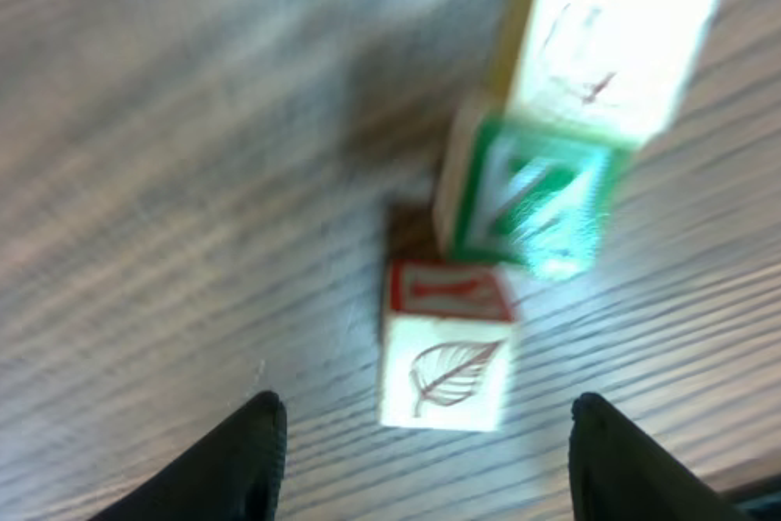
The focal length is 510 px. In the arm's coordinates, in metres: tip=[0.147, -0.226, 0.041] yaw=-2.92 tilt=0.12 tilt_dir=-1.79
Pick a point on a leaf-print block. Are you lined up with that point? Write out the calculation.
Leaf-print block: pixel (449, 328)
Spot straight below the gripper: (414, 362)
Error right in the picture ≈ 0.008 m
Error up in the picture ≈ 0.008 m
Picture right, in the arm's axes = (cos(yaw), sin(yaw)) = (cos(-2.92), sin(-2.92)) = (-0.976, -0.220)
Picture up, in the arm's axes = (-sin(yaw), cos(yaw)) = (0.220, -0.976)
Move = error right × picture right + error up × picture up = 0.008 × (-0.976, -0.220) + 0.008 × (0.220, -0.976) = (-0.006, -0.010) m
Target = tip + move = (0.147, -0.226) + (-0.006, -0.010) = (0.141, -0.236) m
Distance to move = √((-0.006)² + (-0.010)²) = 0.012 m
Lined up (within 0.02 m)? 0.012 < 0.02, so yes
